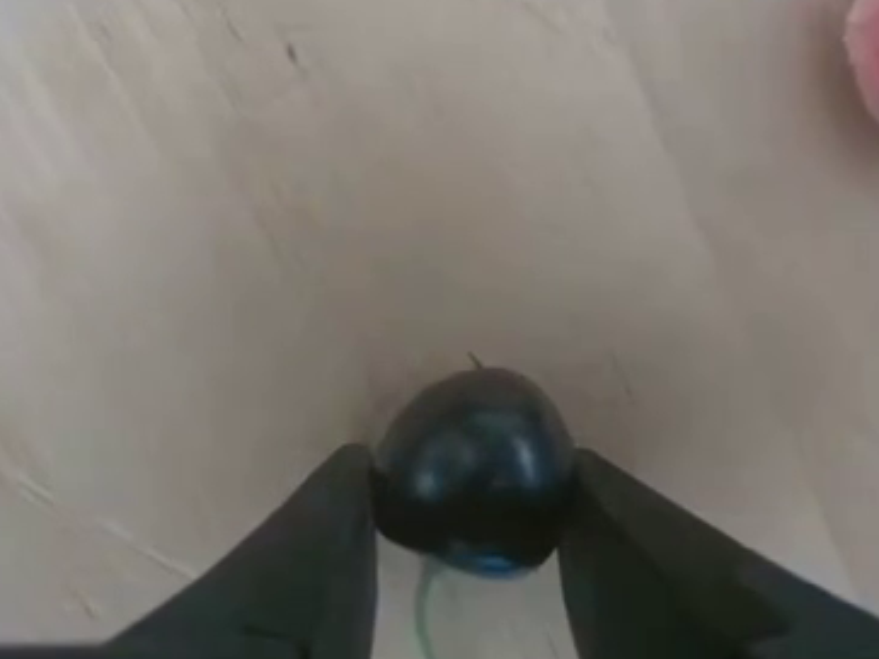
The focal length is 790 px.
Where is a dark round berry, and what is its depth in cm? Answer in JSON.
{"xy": [473, 468], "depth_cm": 9.5}
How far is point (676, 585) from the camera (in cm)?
6.8
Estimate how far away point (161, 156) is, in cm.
9.9
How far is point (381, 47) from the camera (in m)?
0.097
